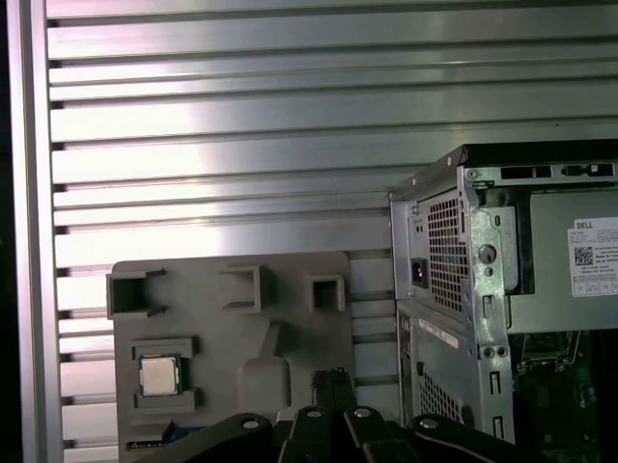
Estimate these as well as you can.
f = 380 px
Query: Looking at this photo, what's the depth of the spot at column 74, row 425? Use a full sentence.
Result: The depth at the spot at column 74, row 425 is 351 millimeters.
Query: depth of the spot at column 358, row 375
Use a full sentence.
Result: Relative to the camera, the spot at column 358, row 375 sits at a depth of 359 millimeters.
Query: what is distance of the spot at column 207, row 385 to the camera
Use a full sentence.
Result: In this image, the depth of the spot at column 207, row 385 is roughly 348 millimeters.
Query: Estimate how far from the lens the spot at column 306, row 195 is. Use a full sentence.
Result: Seen from the camera, the spot at column 306, row 195 lies at a depth of 364 millimeters.
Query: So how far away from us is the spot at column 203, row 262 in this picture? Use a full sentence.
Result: The estimated depth of the spot at column 203, row 262 from the camera is 353 millimeters.
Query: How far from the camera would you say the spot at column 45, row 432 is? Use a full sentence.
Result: The spot at column 45, row 432 has a depth from the camera of 351 millimeters.
